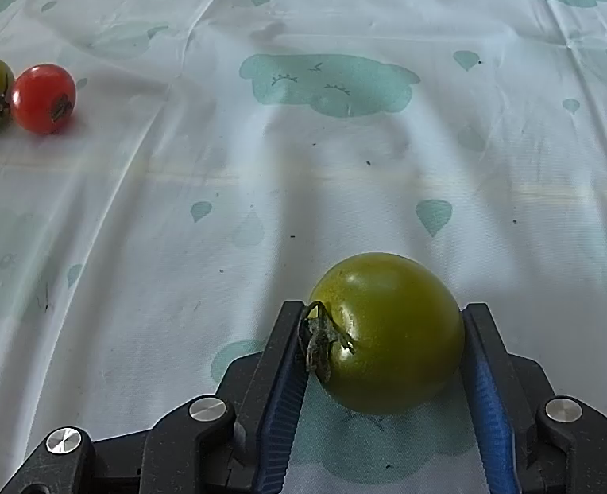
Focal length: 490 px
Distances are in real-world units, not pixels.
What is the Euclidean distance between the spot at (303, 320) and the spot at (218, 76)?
~132 mm
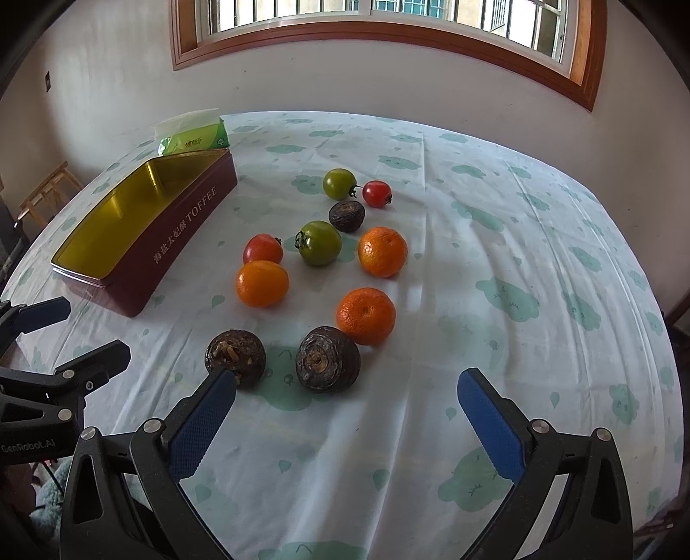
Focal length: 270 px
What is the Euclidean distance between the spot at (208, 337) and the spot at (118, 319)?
~112 mm
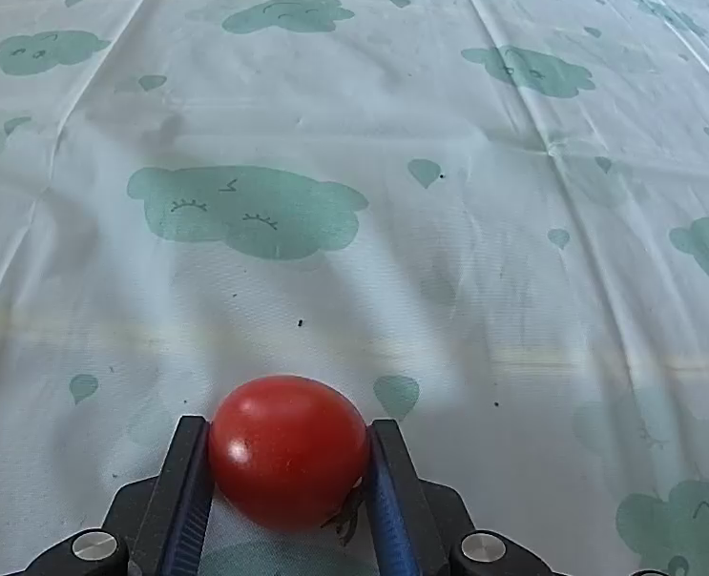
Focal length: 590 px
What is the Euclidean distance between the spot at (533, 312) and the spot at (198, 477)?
~107 mm
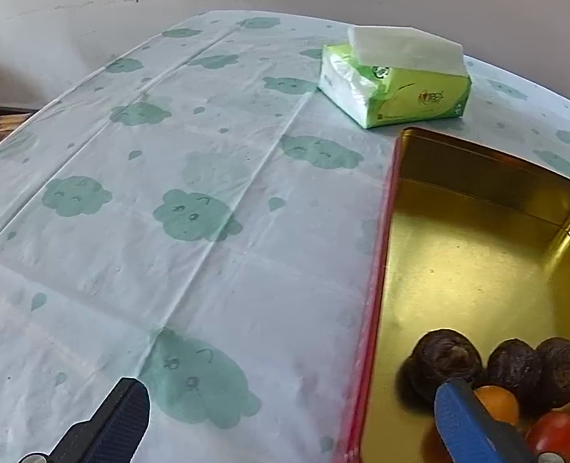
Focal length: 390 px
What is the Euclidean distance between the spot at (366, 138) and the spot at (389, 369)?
~216 mm
